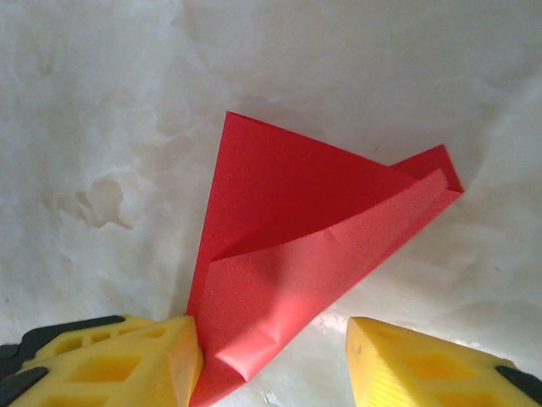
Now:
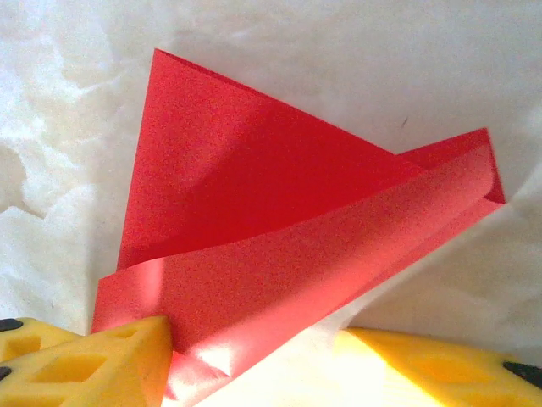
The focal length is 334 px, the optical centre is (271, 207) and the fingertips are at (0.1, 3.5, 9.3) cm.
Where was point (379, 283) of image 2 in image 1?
[370, 271]
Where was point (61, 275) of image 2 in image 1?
[139, 273]
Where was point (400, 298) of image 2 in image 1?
[386, 270]
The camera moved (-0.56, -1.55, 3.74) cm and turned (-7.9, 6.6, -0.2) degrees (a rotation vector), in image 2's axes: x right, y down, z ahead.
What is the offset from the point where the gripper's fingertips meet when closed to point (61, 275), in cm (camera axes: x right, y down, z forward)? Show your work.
Match in image 1: (139, 273)
Lens distortion: small
With the camera's turn undone = (139, 273) rotated by (7.9, -6.6, 0.2) degrees = (95, 228)
Parallax in y = 228 − 275 = -47 px
Pixels from centre = 228 − 207 = 21 px
Depth = (focal length × move down − pixels from centre × move ahead) / parallax = (334 × (-1.55) − 21 × 3.74) / (-47) = (-517.7 − 78.54) / (-47) = -596.24 / (-47) = 12.7 cm
Right of the camera = (x − centre x) × depth / focal length = (61 − 271) × 12.7 / 334 = -8.0 cm
Down from the camera = (y − centre y) × depth / focal length = (275 − 207) × 12.7 / 334 = 2.6 cm
From the fingertips = (right, down, depth) − fingertips = (-8.0, 2.6, 12.7) − (0.1, 3.5, 9.3) = (-8.1, -0.9, 3.4) cm
Between the fingers? no
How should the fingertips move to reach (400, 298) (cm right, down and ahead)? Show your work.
Match in image 1: (386, 270)
Lens distortion: small
With the camera's turn undone = (386, 270) rotated by (7.9, -6.6, 0.2) degrees = (343, 222)
Parallax in y = 222 − 298 = -76 px
Pixels from centre = 222 − 207 = 15 px
Depth = (focal length × move down − pixels from centre × move ahead) / parallax = (334 × (-1.55) − 15 × 3.74) / (-76) = (-517.7 − 56.1) / (-76) = -573.8 / (-76) = 7.5 cm
Right of the camera = (x − centre x) × depth / focal length = (400 − 271) × 7.5 / 334 = 2.9 cm
Down from the camera = (y − centre y) × depth / focal length = (298 − 207) × 7.5 / 334 = 2.0 cm
From the fingertips = (right, down, depth) − fingertips = (2.9, 2.0, 7.5) − (0.1, 3.5, 9.3) = (2.8, -1.5, -1.8) cm
Between the fingers? no
